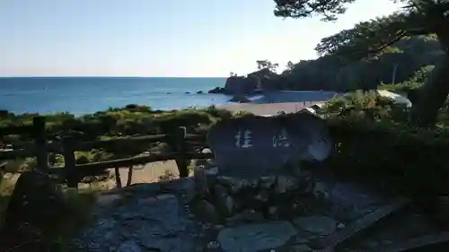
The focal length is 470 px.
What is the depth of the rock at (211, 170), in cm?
480.1
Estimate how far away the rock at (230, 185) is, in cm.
466.0
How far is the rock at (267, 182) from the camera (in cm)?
467.6
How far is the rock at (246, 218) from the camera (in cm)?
463.3
